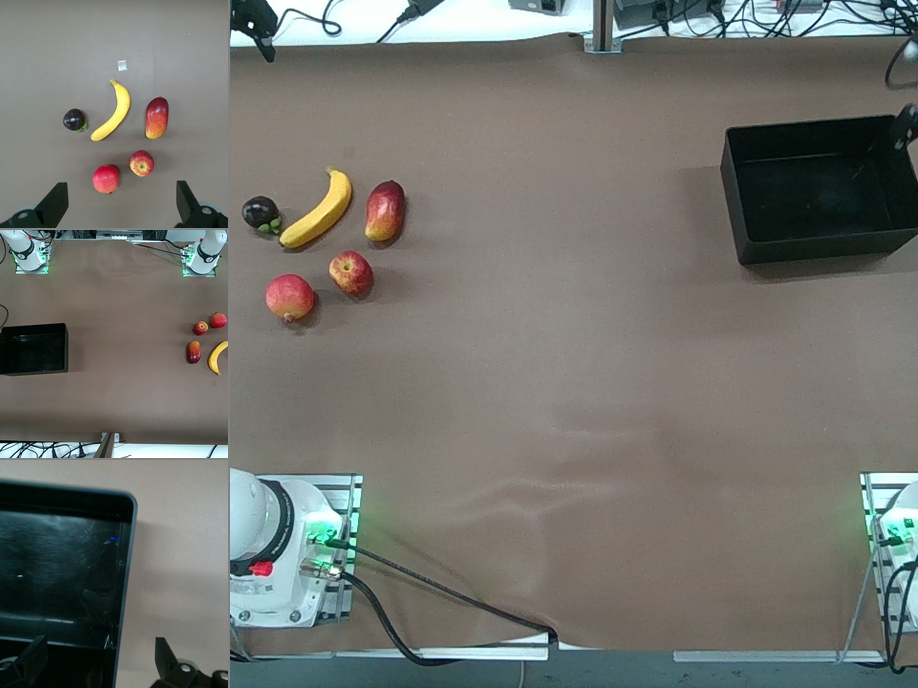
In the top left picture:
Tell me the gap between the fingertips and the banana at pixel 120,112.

14.4 in

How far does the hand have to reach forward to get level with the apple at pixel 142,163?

13.5 in

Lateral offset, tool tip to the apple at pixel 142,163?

1.2 in right

